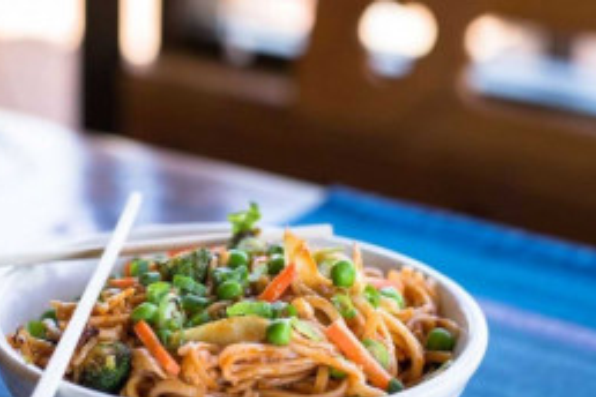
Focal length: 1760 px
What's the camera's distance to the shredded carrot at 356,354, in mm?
623 millimeters
